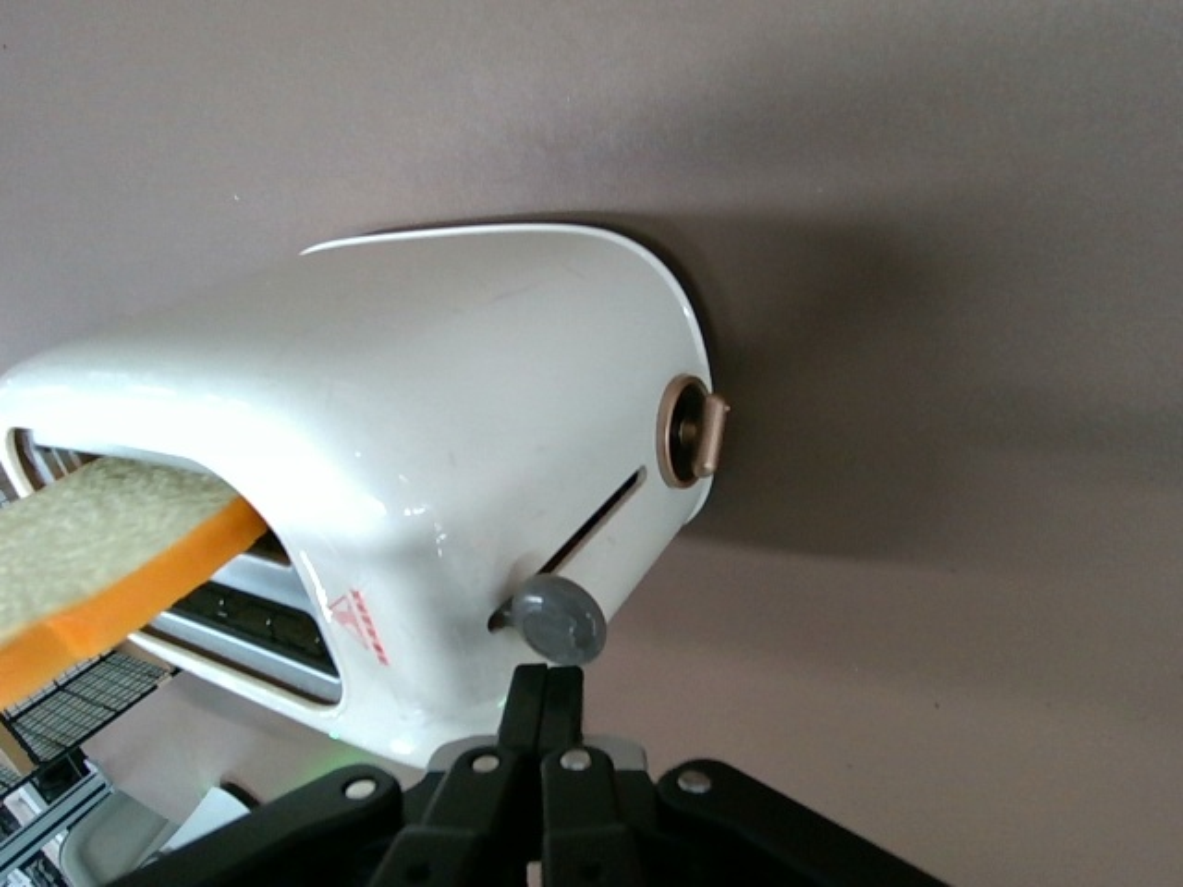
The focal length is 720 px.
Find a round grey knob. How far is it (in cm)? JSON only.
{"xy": [561, 619], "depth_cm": 16.3}
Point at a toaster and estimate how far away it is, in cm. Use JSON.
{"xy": [453, 414], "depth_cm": 17.1}
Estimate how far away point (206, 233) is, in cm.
40.3
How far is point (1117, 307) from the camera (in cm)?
20.6
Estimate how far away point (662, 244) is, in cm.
26.8
